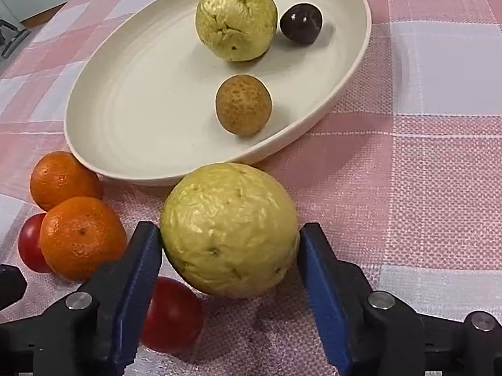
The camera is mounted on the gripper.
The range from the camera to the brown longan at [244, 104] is 16 cm.
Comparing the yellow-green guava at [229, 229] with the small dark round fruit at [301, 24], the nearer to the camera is the yellow-green guava.
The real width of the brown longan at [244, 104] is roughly 3 cm.
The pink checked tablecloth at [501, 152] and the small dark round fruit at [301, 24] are 13 cm apart.
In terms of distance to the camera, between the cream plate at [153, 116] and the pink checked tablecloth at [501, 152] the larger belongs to the cream plate.
